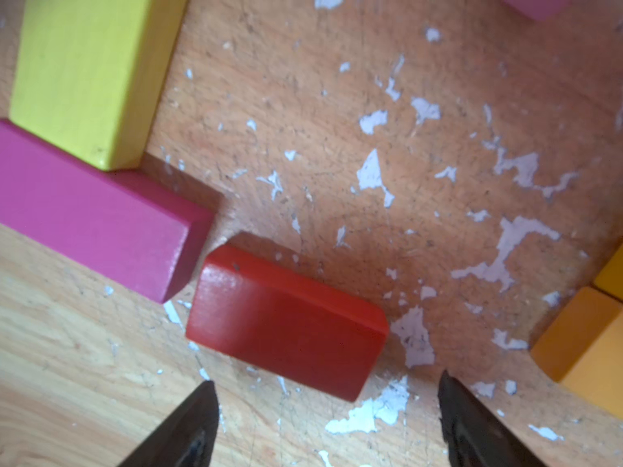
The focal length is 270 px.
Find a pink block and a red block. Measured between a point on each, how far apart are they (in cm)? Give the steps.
Pink block: at (113, 221), depth ≈ 8.0 cm
Red block: at (268, 316), depth ≈ 8.5 cm
Difference across the image ≈ 5.2 cm
Depth difference = 8.5 - 8.0 = 0.5 cm
Straight-line distance = √(difference across the image² + depth difference²) = √(5.2² + 0.5²) = 5.2 cm
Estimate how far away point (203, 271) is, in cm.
8.3
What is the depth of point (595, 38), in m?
0.077
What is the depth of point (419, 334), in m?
0.101
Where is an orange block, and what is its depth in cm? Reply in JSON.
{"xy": [604, 351], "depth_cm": 8.2}
